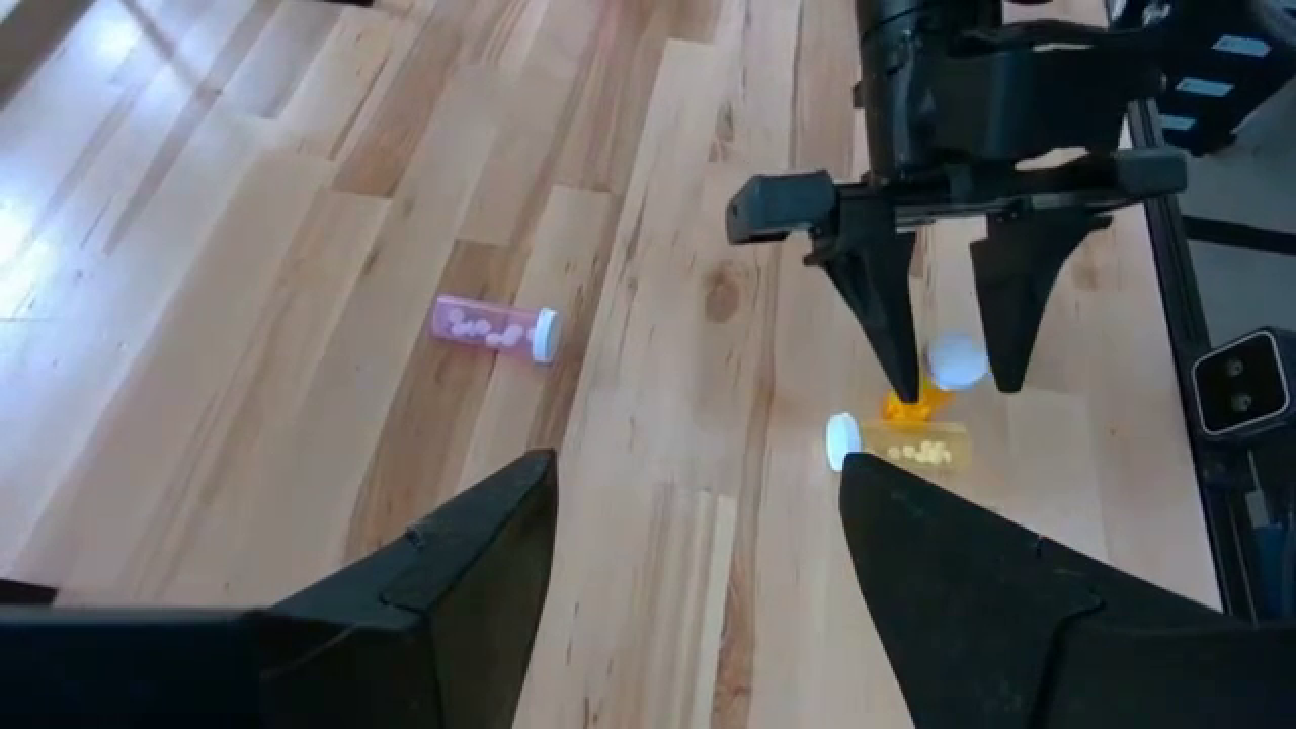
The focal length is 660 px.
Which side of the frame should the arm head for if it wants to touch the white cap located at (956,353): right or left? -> Right
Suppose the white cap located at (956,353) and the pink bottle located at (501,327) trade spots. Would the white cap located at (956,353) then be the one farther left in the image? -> Yes
